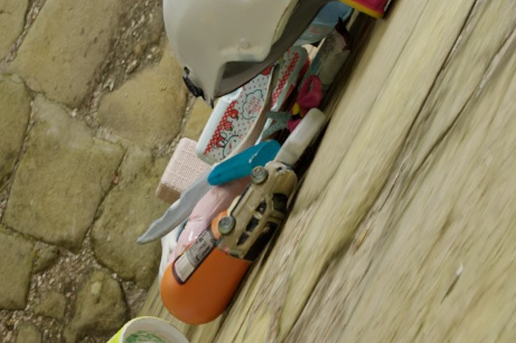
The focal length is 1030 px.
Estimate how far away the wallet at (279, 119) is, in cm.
109.4
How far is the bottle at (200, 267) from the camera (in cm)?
92.3
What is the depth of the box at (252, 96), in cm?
136.0
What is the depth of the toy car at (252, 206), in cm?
85.5
